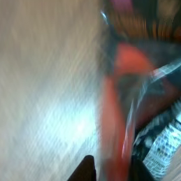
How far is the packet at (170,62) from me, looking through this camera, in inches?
5.0 in
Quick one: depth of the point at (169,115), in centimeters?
13.5 cm
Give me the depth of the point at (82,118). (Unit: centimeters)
17.7 cm
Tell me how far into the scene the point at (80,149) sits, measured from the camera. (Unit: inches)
7.4 in
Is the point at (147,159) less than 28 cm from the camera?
yep
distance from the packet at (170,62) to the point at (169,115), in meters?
0.032 m
